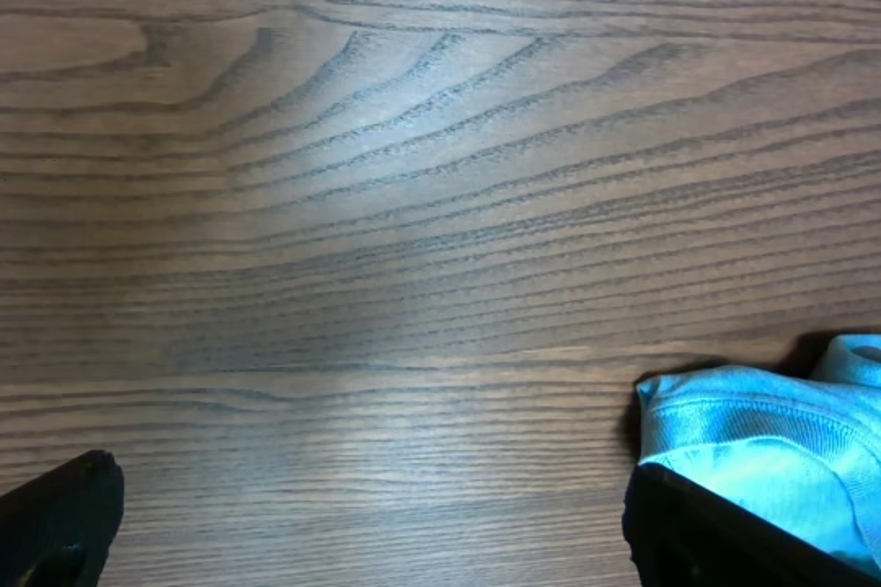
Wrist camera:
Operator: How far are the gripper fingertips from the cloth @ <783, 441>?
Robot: 20.6 centimetres.
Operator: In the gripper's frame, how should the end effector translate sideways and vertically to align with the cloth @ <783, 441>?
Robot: Right 16.6 centimetres / down 7.6 centimetres.
